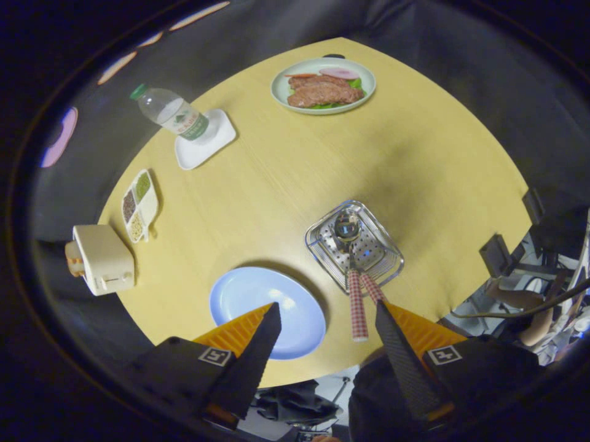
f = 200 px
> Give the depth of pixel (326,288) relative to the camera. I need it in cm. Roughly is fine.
Looks like 30cm.
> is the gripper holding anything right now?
no, its jaws are open and don't seem to be gripping anything.
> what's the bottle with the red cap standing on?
the bottle's cap is actually green, and it's on a small white dish.
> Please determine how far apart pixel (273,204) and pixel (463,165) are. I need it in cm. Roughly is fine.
It's about 36cm.
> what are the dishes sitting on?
a light wooden table
